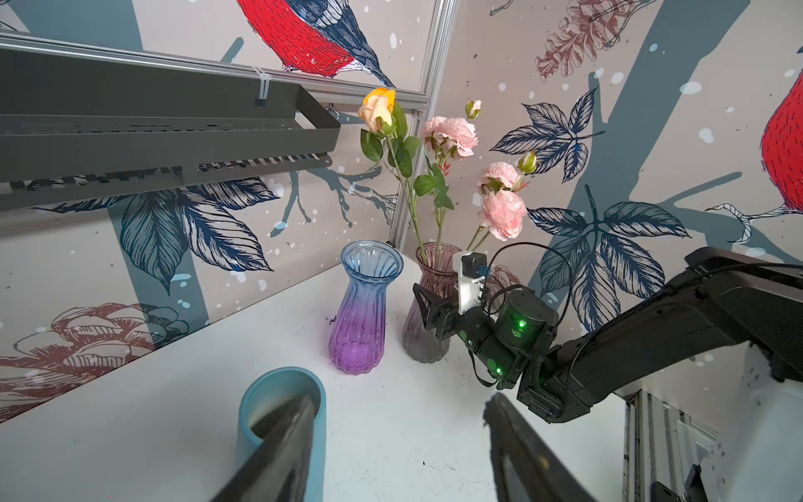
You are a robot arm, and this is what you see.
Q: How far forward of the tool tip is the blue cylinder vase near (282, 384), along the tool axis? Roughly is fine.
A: The blue cylinder vase near (282, 384): 5 in.
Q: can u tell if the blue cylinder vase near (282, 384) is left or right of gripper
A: Going by the photo, left.
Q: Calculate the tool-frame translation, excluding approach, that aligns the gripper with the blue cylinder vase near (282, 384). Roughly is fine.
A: Shift 4 in left and 6 in down.
